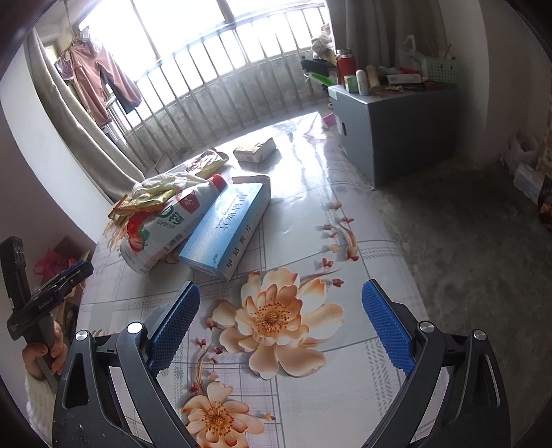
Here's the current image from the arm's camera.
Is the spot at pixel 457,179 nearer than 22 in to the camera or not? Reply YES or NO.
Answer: NO
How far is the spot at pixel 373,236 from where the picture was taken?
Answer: 205 mm
